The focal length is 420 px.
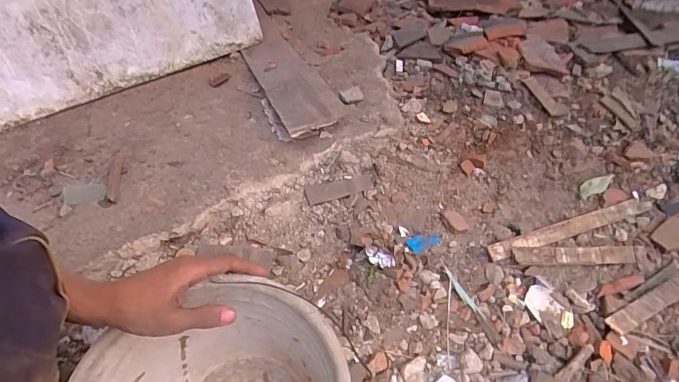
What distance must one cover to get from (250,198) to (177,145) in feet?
0.698

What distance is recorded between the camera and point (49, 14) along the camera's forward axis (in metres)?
0.834

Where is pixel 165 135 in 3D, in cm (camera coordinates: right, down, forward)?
(-33.8, -10.7, 80.8)

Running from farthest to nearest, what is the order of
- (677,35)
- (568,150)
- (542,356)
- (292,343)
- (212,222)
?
(677,35), (568,150), (212,222), (542,356), (292,343)

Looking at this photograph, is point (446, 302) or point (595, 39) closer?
point (446, 302)

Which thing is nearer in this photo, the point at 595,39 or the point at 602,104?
the point at 602,104

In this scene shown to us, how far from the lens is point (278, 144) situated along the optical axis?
754mm

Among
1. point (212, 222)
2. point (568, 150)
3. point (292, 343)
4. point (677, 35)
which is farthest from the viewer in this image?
point (677, 35)

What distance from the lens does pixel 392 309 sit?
58.7 cm

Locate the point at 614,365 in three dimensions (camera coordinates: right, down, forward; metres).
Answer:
(0.344, 0.218, 0.522)

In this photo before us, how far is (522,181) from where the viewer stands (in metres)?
0.723

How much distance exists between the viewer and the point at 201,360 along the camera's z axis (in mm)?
519

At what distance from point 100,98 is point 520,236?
89.0 centimetres

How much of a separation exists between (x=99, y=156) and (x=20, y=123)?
247 mm

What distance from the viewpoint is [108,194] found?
0.683 metres

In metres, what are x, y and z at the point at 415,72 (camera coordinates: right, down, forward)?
(0.168, -0.261, 0.918)

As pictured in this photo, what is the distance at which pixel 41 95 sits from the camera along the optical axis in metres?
0.869

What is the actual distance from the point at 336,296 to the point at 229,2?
29.64 inches

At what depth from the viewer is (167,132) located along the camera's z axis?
812 millimetres

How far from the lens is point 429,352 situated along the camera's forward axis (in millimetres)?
555

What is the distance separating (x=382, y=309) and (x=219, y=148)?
1.321ft

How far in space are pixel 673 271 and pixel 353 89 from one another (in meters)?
0.601

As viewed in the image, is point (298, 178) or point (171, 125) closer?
point (298, 178)
